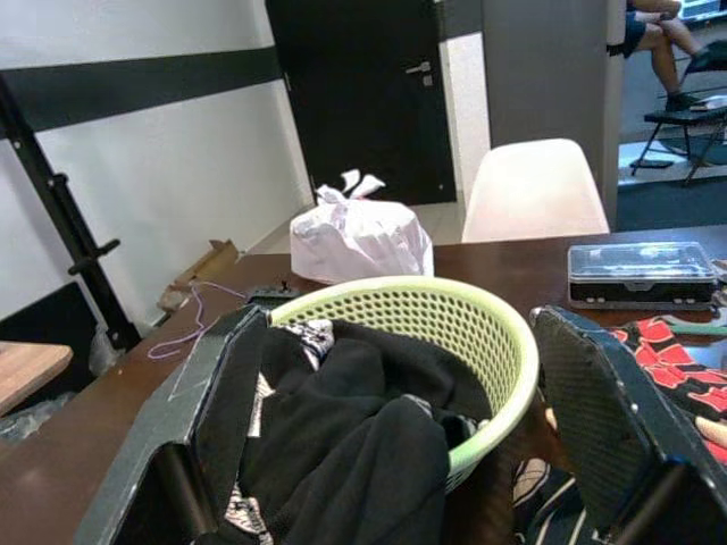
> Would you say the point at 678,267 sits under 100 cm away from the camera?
Yep.
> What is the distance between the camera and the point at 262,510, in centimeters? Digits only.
26.0
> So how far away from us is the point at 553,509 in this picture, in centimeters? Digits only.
33.6
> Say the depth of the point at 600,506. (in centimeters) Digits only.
7.6
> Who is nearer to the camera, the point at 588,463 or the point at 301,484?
point at 588,463
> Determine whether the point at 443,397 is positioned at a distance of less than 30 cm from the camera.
Nope.
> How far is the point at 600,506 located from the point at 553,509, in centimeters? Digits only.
31.1
